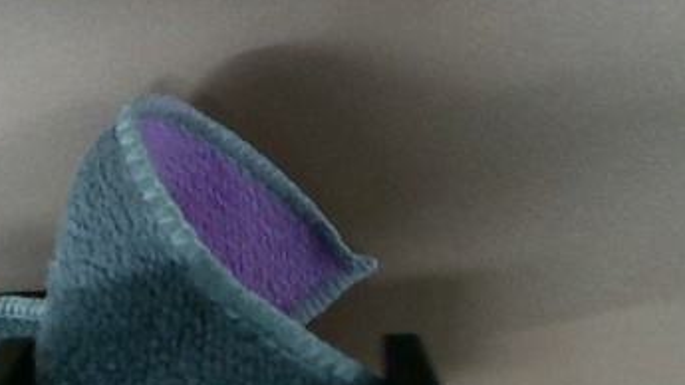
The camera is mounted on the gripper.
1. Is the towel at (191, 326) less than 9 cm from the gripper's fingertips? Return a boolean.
True
